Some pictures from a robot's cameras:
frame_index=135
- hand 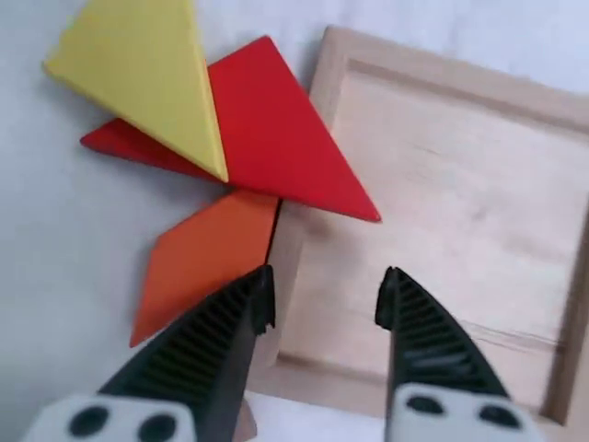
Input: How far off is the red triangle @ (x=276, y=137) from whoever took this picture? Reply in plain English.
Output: Depth: 128 millimeters.
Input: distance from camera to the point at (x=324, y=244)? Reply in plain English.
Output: Roughly 143 millimeters from the viewpoint.
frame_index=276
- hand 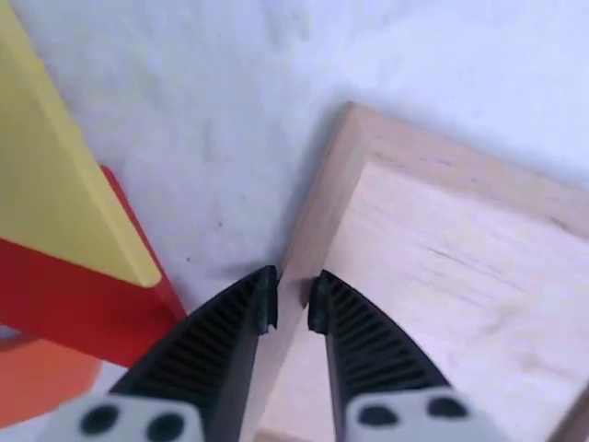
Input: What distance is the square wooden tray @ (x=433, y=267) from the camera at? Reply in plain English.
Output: The square wooden tray @ (x=433, y=267) sits about 128 millimeters away.
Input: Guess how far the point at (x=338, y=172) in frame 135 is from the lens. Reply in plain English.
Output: It's roughly 127 millimeters from the lens.
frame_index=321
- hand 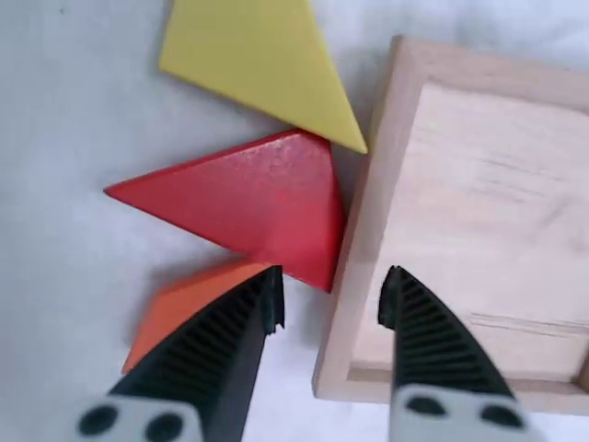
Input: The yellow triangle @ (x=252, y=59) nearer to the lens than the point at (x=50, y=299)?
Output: Yes
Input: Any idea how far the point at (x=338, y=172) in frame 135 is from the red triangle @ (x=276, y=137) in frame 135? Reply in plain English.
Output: That's roughly 22 millimeters.
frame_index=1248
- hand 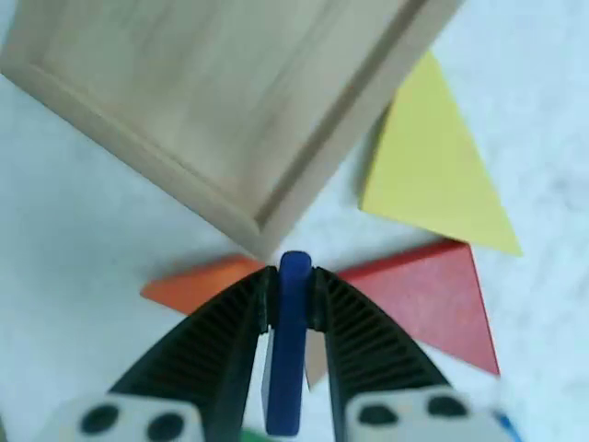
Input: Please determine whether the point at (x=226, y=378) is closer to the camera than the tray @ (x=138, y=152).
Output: Yes
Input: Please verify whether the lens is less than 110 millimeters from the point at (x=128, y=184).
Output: No
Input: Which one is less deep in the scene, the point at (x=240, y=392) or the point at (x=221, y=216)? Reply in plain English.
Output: It's the point at (x=240, y=392).
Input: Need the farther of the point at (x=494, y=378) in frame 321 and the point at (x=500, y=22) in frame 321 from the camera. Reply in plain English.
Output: It's the point at (x=500, y=22) in frame 321.
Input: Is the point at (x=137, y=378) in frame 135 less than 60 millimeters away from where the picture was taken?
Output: No
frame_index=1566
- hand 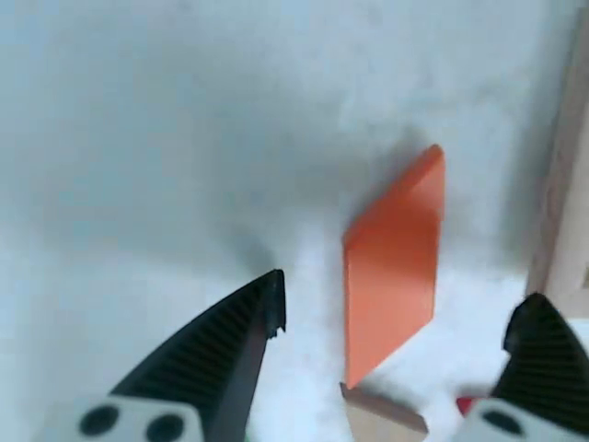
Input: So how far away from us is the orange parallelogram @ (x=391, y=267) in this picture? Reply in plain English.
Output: Estimated at 115 millimeters.
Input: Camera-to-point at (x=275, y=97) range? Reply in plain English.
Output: The point at (x=275, y=97) sits about 103 millimeters away.
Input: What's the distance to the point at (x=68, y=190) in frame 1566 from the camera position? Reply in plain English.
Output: I'd say 110 millimeters.
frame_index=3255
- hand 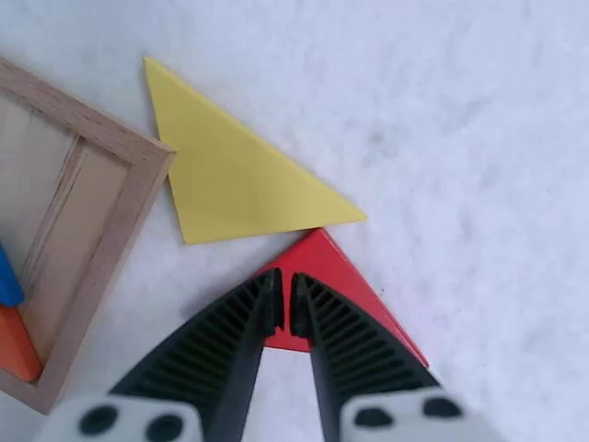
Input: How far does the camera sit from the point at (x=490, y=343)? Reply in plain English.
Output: It's roughly 164 millimeters from the lens.
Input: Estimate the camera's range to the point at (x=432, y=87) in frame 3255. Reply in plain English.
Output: I'd estimate 147 millimeters.
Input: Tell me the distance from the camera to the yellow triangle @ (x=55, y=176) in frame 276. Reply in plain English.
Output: I'd estimate 104 millimeters.
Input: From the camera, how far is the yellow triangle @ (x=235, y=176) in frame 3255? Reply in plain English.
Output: Maybe 151 millimeters.
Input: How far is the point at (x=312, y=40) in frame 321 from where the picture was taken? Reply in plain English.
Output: Around 120 millimeters.
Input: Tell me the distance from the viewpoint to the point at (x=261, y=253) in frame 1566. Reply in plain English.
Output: Close to 119 millimeters.
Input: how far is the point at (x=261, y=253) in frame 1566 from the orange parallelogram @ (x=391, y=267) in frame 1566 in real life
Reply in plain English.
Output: Close to 37 millimeters.
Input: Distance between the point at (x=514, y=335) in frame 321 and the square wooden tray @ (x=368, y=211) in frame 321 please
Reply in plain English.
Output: About 84 millimeters.
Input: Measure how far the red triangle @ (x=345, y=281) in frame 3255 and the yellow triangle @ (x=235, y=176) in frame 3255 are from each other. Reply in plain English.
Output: It's about 57 millimeters.
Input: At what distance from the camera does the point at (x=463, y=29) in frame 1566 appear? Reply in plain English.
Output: Around 98 millimeters.
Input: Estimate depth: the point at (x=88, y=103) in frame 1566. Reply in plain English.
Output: 102 millimeters or so.
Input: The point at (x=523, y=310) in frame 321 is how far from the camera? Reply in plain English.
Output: I'd estimate 161 millimeters.
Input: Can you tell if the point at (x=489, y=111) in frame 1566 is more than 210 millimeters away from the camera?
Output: No
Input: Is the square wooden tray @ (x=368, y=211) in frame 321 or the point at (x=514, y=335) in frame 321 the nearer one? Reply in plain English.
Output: Looks like the square wooden tray @ (x=368, y=211) in frame 321.
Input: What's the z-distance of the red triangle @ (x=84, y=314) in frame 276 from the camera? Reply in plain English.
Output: About 115 millimeters from the camera.
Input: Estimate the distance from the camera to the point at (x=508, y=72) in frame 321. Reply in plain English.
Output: 127 millimeters.
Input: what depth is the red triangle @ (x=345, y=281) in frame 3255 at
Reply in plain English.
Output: The red triangle @ (x=345, y=281) in frame 3255 sits about 158 millimeters away.
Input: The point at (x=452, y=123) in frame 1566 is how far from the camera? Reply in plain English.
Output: Roughly 107 millimeters from the viewpoint.
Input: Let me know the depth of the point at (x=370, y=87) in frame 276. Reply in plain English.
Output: Maybe 105 millimeters.
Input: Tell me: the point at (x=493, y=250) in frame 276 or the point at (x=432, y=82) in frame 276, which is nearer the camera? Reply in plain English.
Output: the point at (x=432, y=82) in frame 276
